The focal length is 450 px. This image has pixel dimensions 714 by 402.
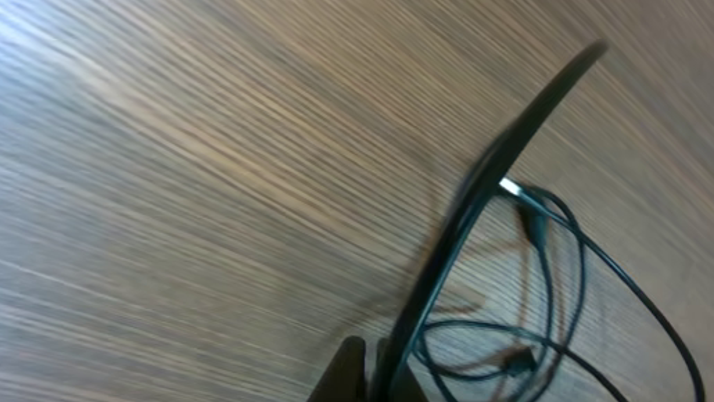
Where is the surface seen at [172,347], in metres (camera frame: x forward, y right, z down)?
(0.174, -0.070, 0.056)

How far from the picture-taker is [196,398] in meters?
0.180

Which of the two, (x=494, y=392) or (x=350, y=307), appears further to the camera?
(x=494, y=392)

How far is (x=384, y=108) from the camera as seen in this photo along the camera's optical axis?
19.0 cm

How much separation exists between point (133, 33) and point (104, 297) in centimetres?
9.3

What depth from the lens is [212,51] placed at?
0.164 meters

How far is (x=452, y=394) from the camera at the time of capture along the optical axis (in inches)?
8.86

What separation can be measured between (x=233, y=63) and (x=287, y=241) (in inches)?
2.81

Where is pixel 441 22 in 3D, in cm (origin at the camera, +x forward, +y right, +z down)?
(19.4, 3.7, -7.8)

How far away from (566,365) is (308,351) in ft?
0.507

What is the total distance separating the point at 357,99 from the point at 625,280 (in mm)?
197

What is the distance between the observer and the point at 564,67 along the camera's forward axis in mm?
220

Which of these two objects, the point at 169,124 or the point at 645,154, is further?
the point at 645,154

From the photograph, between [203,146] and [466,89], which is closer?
[203,146]

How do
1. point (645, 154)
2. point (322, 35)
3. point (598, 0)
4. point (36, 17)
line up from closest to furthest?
1. point (36, 17)
2. point (322, 35)
3. point (598, 0)
4. point (645, 154)

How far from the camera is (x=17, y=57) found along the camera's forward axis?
5.69 inches

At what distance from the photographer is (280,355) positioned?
0.190 metres

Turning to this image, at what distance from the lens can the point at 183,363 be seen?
17.6cm

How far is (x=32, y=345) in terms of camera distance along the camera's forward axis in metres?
0.158

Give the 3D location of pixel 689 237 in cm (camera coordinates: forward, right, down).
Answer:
(27.5, 21.1, 2.3)

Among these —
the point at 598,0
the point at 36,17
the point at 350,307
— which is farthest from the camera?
the point at 598,0

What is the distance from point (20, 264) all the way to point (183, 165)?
6.1 cm

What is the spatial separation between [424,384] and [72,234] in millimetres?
164
